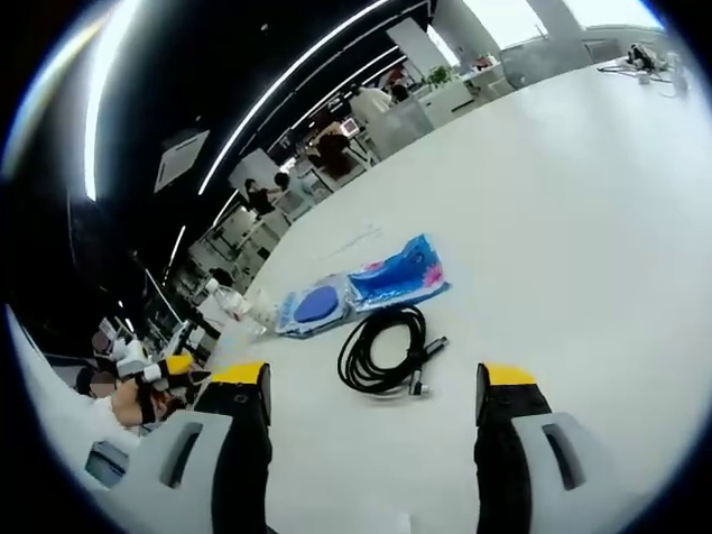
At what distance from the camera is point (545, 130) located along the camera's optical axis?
1.014 feet

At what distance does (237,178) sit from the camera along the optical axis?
5.04 metres

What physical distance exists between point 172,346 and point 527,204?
3.435 feet

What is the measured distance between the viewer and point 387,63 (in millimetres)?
4264

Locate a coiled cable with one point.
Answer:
(384, 351)

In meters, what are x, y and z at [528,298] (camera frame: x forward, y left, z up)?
(0.177, -0.161, -0.031)

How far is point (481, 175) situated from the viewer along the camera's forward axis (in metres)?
0.37

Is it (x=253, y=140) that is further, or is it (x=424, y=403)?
(x=253, y=140)

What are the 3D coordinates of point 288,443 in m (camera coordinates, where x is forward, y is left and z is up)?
(0.236, 0.091, -0.231)

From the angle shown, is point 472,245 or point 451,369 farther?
point 472,245

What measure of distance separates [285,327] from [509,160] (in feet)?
1.76

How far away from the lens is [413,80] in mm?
4248

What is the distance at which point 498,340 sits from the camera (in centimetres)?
17.6

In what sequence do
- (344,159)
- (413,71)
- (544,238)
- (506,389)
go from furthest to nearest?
(413,71), (344,159), (544,238), (506,389)

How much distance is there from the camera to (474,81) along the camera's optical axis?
6.954ft

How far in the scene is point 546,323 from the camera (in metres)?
0.15

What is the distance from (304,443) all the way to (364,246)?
37.6 centimetres

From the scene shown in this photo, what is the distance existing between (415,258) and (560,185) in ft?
0.78
